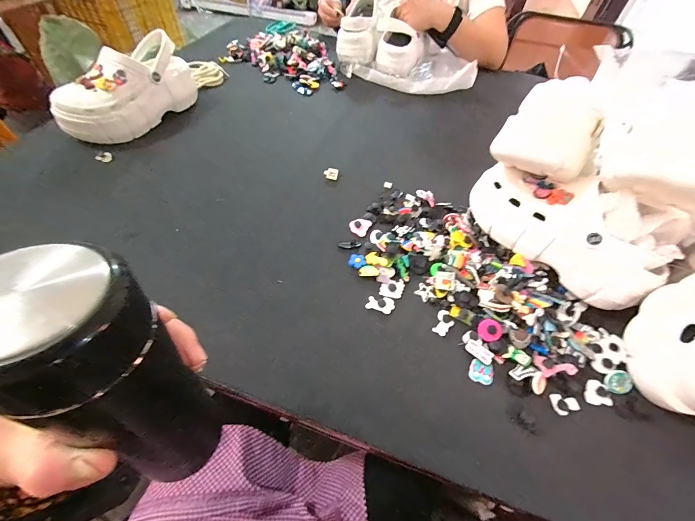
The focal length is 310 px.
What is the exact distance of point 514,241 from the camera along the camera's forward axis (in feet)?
1.40

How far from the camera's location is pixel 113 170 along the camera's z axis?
1.867 ft

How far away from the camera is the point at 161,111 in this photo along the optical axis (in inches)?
23.12

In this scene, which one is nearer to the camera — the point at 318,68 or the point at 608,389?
the point at 608,389

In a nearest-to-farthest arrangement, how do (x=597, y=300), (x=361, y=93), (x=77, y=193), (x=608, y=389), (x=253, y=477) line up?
(x=608, y=389) → (x=597, y=300) → (x=253, y=477) → (x=77, y=193) → (x=361, y=93)

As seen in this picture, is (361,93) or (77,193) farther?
(361,93)

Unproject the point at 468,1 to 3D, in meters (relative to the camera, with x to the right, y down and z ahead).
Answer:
(0.356, -0.758, 0.897)

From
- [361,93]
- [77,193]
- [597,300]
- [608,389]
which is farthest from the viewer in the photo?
[361,93]

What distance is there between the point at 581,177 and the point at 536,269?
0.429ft

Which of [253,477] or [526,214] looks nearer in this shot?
[526,214]

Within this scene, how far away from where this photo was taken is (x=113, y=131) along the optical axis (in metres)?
0.57

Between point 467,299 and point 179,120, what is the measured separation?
63.8cm

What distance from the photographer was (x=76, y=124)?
0.55 m

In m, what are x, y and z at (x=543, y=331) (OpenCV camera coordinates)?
(0.231, 0.084, 0.361)

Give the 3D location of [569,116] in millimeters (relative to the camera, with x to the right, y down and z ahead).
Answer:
(249, -162, 342)

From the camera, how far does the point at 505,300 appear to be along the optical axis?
0.38 m

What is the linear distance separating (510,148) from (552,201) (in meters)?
0.09

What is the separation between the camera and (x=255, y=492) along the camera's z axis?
1.531 ft

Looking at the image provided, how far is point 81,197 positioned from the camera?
21.32 inches

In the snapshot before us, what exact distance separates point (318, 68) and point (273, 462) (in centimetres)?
85.8

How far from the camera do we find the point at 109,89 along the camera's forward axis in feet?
1.70

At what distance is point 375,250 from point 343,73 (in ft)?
1.91

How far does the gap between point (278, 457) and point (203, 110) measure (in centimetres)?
69.0
